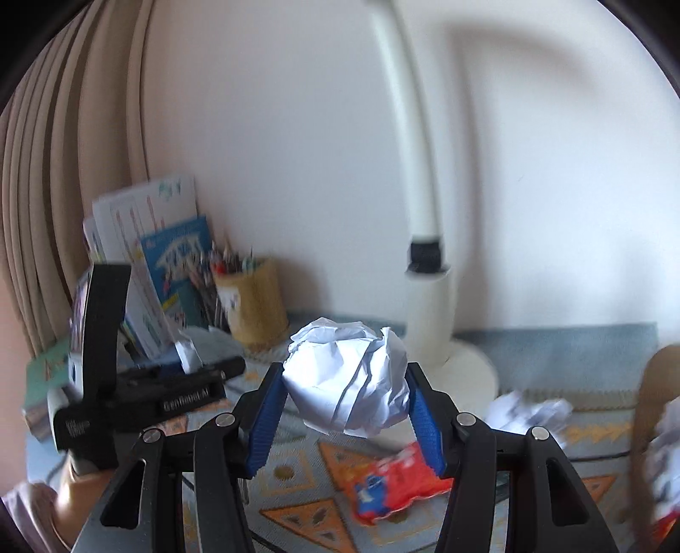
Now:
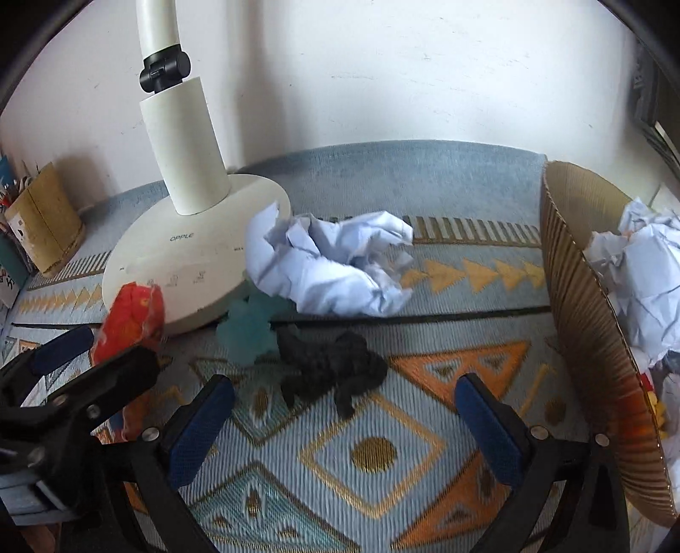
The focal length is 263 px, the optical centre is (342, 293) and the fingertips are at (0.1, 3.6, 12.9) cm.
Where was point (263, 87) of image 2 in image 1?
[478, 275]
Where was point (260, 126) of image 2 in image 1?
[472, 305]
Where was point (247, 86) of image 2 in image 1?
[467, 271]
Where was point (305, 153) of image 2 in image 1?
[499, 331]
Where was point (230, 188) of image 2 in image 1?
[451, 353]
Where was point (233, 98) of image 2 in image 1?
[457, 279]
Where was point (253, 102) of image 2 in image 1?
[470, 284]
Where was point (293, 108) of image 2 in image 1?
[496, 294]
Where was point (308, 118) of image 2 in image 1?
[506, 304]
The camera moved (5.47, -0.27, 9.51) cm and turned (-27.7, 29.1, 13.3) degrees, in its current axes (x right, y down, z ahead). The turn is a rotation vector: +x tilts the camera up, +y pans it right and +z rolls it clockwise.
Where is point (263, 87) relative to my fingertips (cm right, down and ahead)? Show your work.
In image 1: (478, 275)
Lens distortion: too large to triangulate
Depth by eye ≈ 15.4 cm
Right of the camera ≈ -6.2 cm
Down from the camera ≈ -16.3 cm
Offset = (right, down, depth) − fingertips = (-6.2, -16.3, 15.4) − (0.1, 3.6, 12.9) = (-6.3, -19.9, 2.5) cm
Would the fingertips close on that exact spot? no
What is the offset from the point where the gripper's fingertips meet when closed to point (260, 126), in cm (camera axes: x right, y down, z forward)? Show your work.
In image 1: (472, 305)
Lens distortion: too large to triangulate
Depth by eye ≈ 18.1 cm
Right of the camera ≈ -6.9 cm
Down from the camera ≈ -13.9 cm
Offset = (right, down, depth) − fingertips = (-6.9, -13.9, 18.1) − (0.1, 3.6, 12.9) = (-7.0, -17.5, 5.2) cm
Would the fingertips close on that exact spot? no
